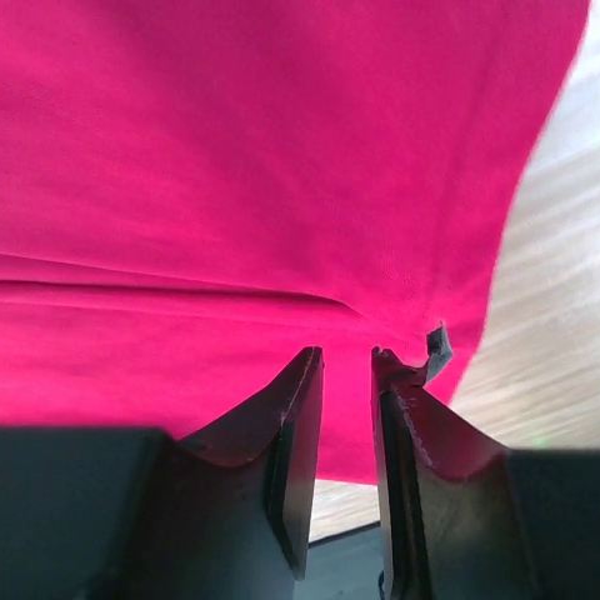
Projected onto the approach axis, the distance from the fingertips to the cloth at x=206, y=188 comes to 0.050m.
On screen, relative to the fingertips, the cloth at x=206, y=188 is higher.
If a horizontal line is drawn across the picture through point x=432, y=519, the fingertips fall above it.
